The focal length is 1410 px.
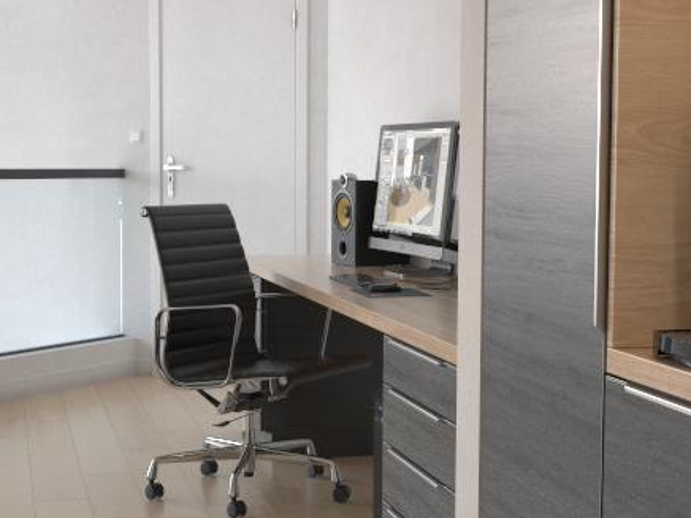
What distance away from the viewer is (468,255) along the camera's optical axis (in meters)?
2.95

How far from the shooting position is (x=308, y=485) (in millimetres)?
4985

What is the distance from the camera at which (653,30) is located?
224cm

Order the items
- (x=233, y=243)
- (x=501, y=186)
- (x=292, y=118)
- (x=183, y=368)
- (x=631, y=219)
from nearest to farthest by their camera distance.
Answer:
(x=631, y=219) < (x=501, y=186) < (x=183, y=368) < (x=233, y=243) < (x=292, y=118)

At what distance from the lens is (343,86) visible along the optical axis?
21.4 ft

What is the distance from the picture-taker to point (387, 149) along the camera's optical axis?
17.1ft

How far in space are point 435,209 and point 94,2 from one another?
3500 mm

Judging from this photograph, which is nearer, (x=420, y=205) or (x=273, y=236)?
(x=420, y=205)

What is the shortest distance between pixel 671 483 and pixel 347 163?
449cm

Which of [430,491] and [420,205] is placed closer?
[430,491]

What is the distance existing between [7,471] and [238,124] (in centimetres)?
251

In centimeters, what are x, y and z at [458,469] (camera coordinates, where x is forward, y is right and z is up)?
(302, 24, -46)

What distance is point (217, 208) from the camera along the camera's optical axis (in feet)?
16.6

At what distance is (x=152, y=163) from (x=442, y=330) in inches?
170

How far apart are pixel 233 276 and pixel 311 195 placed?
194 cm

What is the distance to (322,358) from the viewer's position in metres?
4.80

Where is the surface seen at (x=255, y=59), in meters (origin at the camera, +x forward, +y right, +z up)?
(7.04, -0.44, 1.00)

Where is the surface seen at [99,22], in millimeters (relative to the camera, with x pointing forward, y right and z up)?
(7551, -1311, 1257)

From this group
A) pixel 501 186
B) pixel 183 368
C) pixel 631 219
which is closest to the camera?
pixel 631 219

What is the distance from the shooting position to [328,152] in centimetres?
683

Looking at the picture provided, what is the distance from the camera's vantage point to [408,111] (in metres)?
5.50

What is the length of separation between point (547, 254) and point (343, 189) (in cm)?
290
